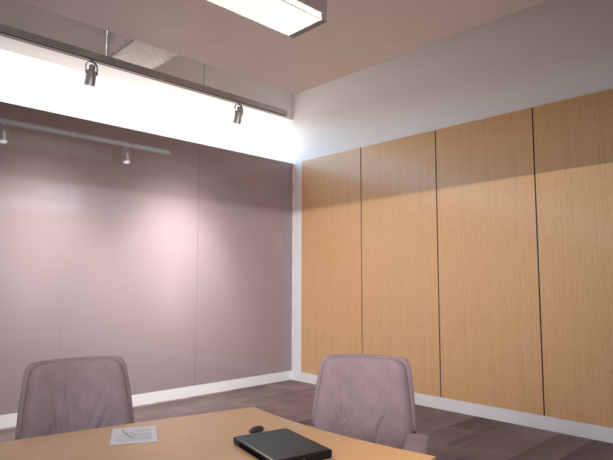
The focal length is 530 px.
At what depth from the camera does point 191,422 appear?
2247 mm

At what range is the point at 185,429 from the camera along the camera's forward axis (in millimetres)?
2148

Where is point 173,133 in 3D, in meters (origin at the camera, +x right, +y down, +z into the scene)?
(-1.68, -1.22, 6.69)

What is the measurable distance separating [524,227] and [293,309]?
3421 mm

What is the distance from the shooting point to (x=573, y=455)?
415cm

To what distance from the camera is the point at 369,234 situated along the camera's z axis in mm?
6513

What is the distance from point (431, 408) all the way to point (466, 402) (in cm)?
41

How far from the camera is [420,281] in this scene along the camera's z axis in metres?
5.94

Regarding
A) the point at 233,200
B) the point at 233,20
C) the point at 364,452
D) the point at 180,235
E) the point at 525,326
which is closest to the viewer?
the point at 364,452

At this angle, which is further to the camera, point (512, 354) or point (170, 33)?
point (512, 354)

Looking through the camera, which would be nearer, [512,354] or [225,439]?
[225,439]

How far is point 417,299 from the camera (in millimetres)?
5951

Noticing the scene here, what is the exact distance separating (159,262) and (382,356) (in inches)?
152

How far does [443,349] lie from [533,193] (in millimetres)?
1873

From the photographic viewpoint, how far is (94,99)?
237 inches

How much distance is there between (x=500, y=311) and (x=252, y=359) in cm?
322

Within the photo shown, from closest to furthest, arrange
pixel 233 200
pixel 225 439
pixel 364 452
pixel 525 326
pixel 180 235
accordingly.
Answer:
1. pixel 364 452
2. pixel 225 439
3. pixel 525 326
4. pixel 180 235
5. pixel 233 200

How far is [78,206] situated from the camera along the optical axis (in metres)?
5.48

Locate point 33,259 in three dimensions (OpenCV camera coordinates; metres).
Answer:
(-2.64, 0.28, 5.15)

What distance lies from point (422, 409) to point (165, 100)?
15.5ft

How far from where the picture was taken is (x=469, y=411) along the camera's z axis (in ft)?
17.8

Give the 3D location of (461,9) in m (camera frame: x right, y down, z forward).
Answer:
(1.00, -1.42, 3.43)
